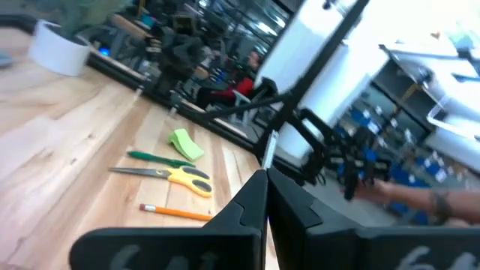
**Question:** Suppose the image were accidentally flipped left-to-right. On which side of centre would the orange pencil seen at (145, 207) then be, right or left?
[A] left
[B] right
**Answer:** B

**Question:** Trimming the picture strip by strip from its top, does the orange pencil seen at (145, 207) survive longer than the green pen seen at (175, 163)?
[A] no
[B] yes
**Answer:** B

